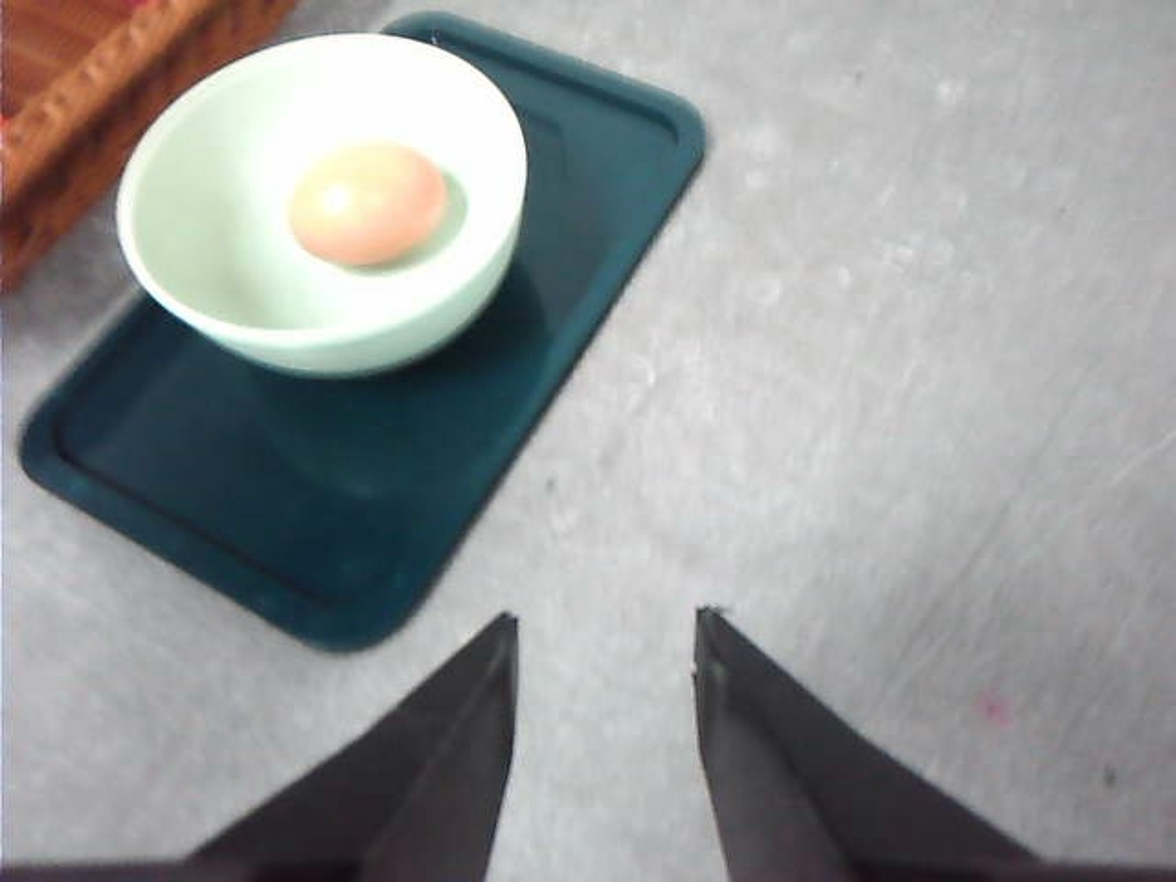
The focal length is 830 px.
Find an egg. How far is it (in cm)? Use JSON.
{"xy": [368, 204], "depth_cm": 29.8}
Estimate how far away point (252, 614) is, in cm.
27.7
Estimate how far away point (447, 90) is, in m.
0.312
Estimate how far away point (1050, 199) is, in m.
0.348
